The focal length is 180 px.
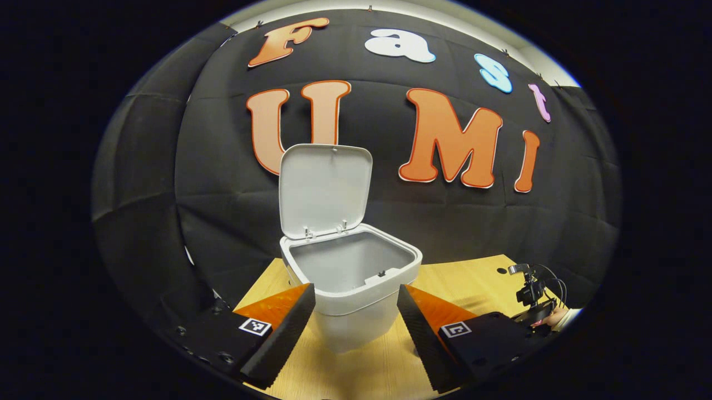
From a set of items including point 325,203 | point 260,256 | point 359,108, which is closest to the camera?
point 325,203

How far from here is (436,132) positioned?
42.6cm

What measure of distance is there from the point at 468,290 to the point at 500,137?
2.057 feet

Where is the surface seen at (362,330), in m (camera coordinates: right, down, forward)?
(0.011, 0.263, 0.250)

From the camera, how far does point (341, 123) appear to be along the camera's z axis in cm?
42.0

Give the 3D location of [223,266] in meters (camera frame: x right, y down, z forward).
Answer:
(-0.528, 0.278, 0.520)

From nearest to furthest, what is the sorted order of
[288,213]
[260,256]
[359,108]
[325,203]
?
[288,213]
[325,203]
[359,108]
[260,256]

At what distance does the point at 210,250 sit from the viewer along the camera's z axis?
0.477 metres

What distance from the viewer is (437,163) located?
0.463 m

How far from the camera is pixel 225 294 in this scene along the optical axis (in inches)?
20.75

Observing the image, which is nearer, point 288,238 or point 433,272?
point 288,238

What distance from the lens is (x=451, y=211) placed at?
538mm

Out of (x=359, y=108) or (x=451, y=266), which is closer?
(x=359, y=108)

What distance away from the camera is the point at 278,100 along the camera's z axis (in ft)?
1.264

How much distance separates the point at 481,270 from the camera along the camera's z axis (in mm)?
584

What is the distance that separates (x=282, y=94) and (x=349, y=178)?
34.8 cm

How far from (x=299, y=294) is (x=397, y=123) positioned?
47.3 centimetres

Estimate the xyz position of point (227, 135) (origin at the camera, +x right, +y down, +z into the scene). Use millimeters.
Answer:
(-397, -239, 398)

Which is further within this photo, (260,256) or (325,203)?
(260,256)

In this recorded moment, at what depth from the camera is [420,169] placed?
0.472 metres

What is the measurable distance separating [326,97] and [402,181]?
1.113 feet

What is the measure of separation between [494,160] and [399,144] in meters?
0.354

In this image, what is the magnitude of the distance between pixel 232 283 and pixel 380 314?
663mm
